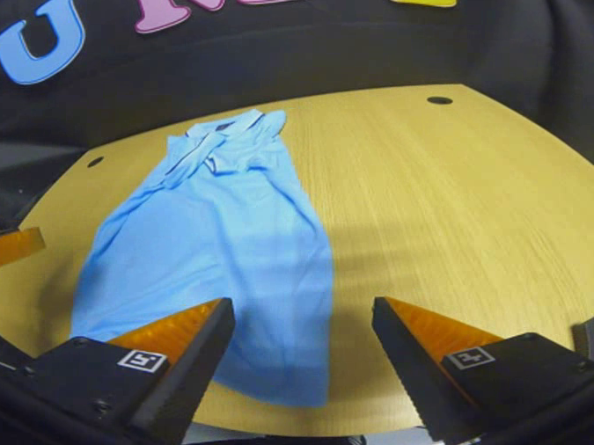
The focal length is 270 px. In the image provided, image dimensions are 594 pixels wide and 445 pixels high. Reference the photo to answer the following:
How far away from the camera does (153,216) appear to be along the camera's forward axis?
33.4cm

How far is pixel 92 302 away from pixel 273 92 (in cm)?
61.7

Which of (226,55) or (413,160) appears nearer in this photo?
(413,160)

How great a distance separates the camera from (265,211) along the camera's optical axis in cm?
31.1

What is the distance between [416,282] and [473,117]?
434mm

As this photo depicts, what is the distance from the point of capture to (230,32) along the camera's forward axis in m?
0.399

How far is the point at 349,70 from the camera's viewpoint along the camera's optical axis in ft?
1.735

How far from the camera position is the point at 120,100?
510mm

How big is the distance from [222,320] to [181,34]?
0.606 meters

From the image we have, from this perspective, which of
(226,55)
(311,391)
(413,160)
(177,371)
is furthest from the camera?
(226,55)

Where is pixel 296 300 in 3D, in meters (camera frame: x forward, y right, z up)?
(0.220, -0.001, -0.076)

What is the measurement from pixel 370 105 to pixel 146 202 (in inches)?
18.91

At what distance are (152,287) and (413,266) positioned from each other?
26.2 centimetres

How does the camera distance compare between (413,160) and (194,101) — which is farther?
(194,101)

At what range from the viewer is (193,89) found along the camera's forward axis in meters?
0.539

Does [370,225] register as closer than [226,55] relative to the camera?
Yes

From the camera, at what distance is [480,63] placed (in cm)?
44.3

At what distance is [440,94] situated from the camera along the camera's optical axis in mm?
497

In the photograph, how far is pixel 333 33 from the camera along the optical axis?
1.403 feet

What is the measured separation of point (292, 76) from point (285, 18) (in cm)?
18.2

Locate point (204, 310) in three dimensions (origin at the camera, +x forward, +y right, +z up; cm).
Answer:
(13.4, -5.1, -5.6)

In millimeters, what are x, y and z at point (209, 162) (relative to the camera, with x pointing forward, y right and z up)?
(416, -147, 112)

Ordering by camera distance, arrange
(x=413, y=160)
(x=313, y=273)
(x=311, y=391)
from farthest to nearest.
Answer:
(x=413, y=160) → (x=313, y=273) → (x=311, y=391)
